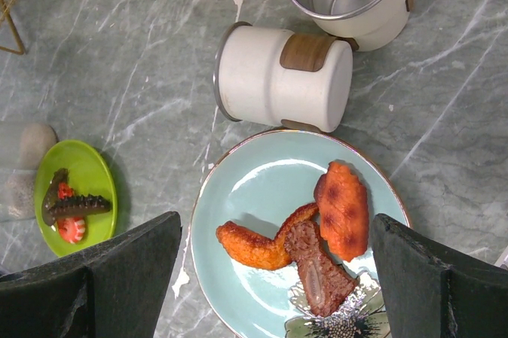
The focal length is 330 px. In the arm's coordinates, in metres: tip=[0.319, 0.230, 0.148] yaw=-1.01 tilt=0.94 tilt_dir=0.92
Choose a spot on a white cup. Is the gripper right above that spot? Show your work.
White cup: at (283, 74)
Spot straight below the gripper: (342, 202)
Offset right in the picture ≈ -0.028 m
Offset up in the picture ≈ 0.087 m
Picture right, in the arm's axes = (cos(yaw), sin(yaw)) = (cos(-1.01), sin(-1.01)) = (0.532, -0.847)
Picture up, in the arm's axes = (-sin(yaw), cos(yaw)) = (0.847, 0.532)
Move = offset right * picture right + offset up * picture up = -0.028 * (0.532, -0.847) + 0.087 * (0.847, 0.532) = (0.059, 0.070) m
Target = tip + move = (0.319, 0.230) + (0.059, 0.070) = (0.378, 0.300) m
Distance to move = sqrt(0.059^2 + 0.070^2) = 0.092 m
Lined up (within 0.02 m)? 0.092 >= 0.02, so no
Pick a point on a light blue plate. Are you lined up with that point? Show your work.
Light blue plate: at (261, 181)
Spot straight below the gripper: (342, 202)
Offset right in the picture ≈ -0.079 m
Offset up in the picture ≈ 0.014 m
Picture right, in the arm's axes = (cos(yaw), sin(yaw)) = (cos(-1.01), sin(-1.01)) = (0.532, -0.847)
Picture up, in the arm's axes = (-sin(yaw), cos(yaw)) = (0.847, 0.532)
Move = offset right * picture right + offset up * picture up = -0.079 * (0.532, -0.847) + 0.014 * (0.847, 0.532) = (-0.030, 0.074) m
Target = tip + move = (0.319, 0.230) + (-0.030, 0.074) = (0.289, 0.304) m
Distance to move = sqrt((-0.030)^2 + 0.074^2) = 0.080 m
Lined up (within 0.02 m)? 0.080 >= 0.02, so no
